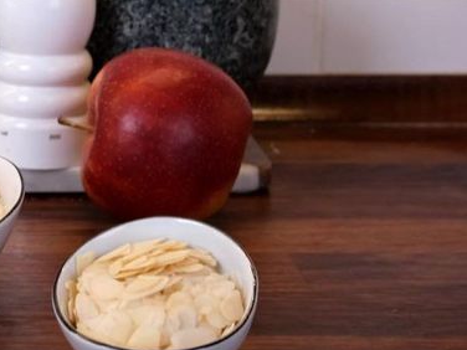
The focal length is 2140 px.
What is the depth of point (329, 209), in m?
1.096
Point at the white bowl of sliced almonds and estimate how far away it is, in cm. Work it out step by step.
Position in the image: (155, 303)
Endpoints: (57, 315), (257, 289)
Apparent size = √((257 − 57)² + (315 − 289)²) = 202 px
True size ≈ 8.5 cm
Depth = focal length × true size ÷ apparent size = 2140 × 8.5 ÷ 202 = 90.0 cm
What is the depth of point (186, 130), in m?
1.034
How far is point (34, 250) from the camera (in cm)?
104.0
